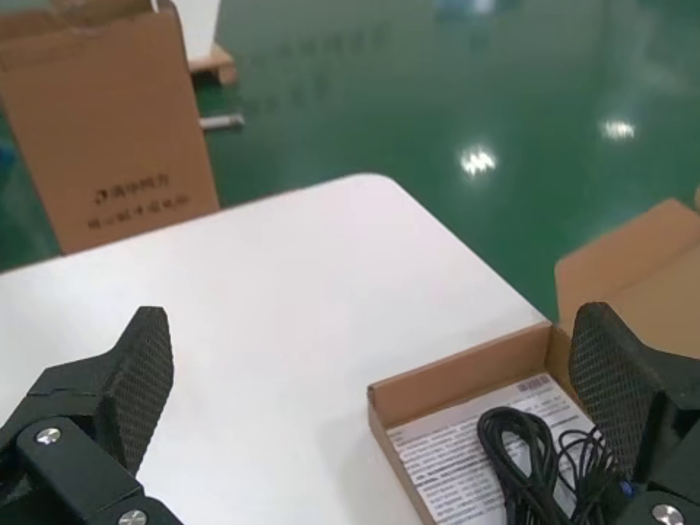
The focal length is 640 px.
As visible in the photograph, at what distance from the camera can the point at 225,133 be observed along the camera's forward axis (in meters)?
2.899

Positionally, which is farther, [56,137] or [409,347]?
[56,137]

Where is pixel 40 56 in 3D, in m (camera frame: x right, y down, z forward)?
(-0.640, -0.425, 1.308)

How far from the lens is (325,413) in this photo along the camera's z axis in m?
0.552

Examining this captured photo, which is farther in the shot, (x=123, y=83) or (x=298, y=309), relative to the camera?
(x=123, y=83)

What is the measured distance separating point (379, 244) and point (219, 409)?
28.0 centimetres

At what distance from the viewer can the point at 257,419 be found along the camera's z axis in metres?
0.555

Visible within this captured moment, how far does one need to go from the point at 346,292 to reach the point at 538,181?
1.714 metres

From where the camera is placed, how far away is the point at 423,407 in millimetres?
531

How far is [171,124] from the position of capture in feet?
4.890

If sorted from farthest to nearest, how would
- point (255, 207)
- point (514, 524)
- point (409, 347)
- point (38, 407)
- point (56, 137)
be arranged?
point (56, 137), point (255, 207), point (409, 347), point (514, 524), point (38, 407)

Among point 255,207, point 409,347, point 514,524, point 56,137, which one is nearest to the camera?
point 514,524

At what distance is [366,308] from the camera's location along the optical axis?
2.167ft

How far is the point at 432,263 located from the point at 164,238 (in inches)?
13.72

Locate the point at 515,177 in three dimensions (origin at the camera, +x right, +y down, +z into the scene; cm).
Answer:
(58.5, -30.1, 227.9)

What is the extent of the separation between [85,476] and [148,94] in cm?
146.7

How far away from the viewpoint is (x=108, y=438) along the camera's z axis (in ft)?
0.365

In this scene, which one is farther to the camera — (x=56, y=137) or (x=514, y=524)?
(x=56, y=137)

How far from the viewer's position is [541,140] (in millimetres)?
2460

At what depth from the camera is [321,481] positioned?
49.5cm

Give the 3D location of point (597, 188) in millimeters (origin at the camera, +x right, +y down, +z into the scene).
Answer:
(827, -245, 2157)

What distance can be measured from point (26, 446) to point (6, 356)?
0.649 metres

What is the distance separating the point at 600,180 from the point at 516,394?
1.838 m
